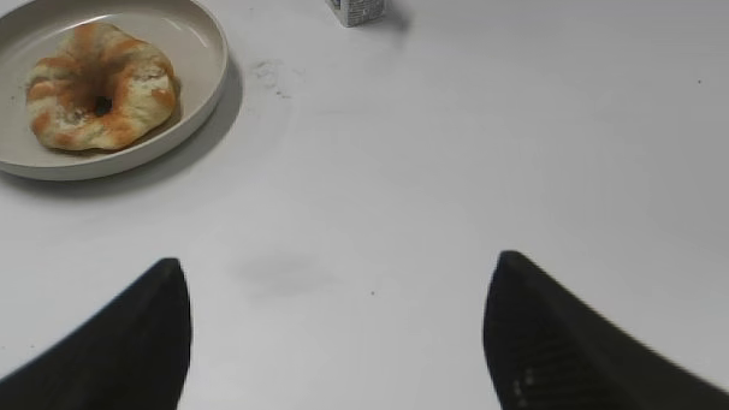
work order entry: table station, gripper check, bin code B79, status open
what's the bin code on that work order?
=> it's B79
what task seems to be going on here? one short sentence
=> a gripper seems to be working over a table with some food on it, maybe about to pick something up.
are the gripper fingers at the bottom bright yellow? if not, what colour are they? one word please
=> black
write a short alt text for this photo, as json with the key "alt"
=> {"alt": "a ring-shaped piece of bread on a plate at the corner of a white table, with two dark gripper fingers in front"}
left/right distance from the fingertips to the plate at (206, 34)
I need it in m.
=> 0.103 m left
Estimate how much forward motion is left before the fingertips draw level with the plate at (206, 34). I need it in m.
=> about 0.394 m
